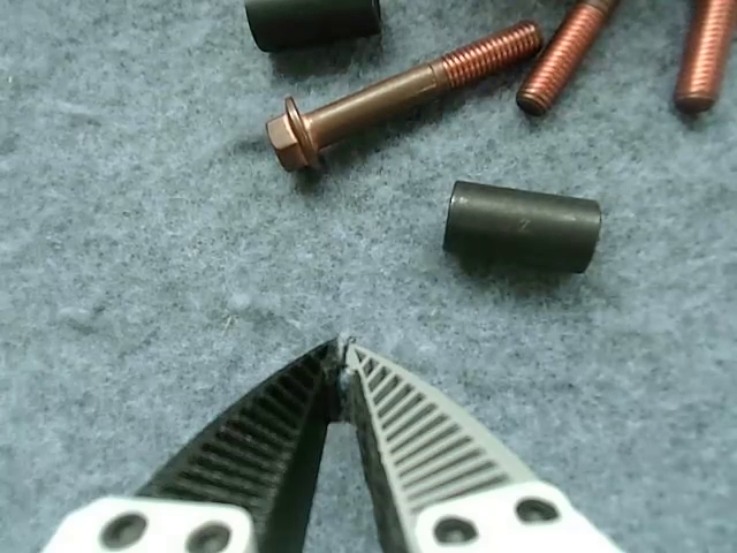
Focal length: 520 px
What's the minimum gripper opening that fits around the short sleeve @ (524, 226) in cm? Round it.
Approx. 2 cm
The short sleeve @ (524, 226) — real length in cm? Round it.
Approx. 3 cm
How much is the distance from the short sleeve @ (524, 226) to the flanged bolt @ (392, 97) in cm? Round it.
Approx. 5 cm
